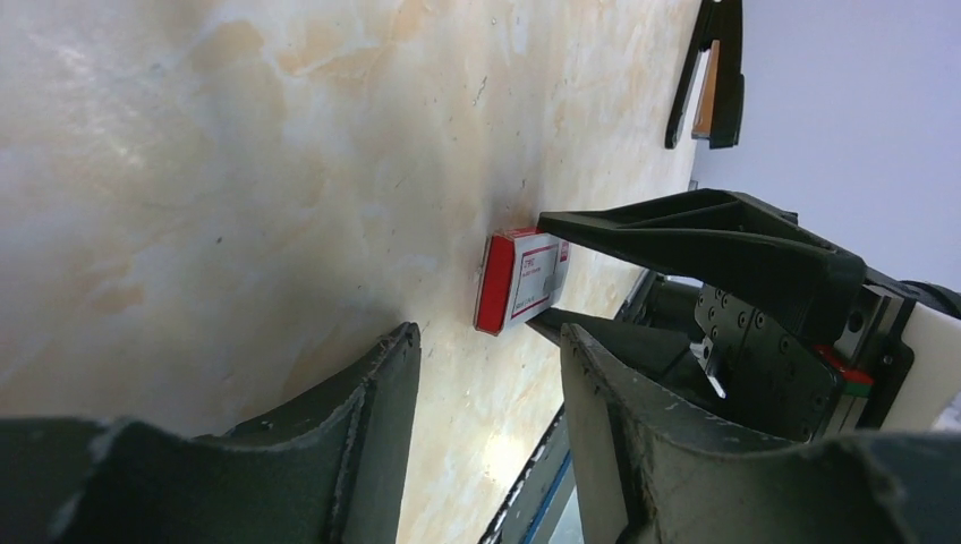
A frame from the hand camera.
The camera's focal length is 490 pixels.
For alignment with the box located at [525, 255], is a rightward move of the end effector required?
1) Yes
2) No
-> 1) Yes
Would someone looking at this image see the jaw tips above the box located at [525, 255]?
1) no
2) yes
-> 1) no
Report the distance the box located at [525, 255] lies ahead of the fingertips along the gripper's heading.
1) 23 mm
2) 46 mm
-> 2) 46 mm
